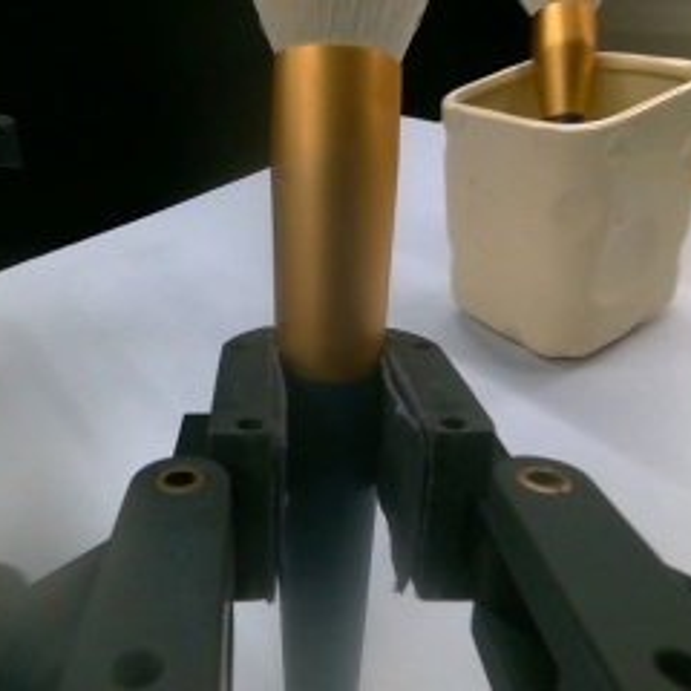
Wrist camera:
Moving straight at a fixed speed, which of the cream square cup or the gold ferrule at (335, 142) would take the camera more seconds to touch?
the cream square cup
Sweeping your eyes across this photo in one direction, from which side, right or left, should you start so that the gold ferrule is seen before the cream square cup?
left
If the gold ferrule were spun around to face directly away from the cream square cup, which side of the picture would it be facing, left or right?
left
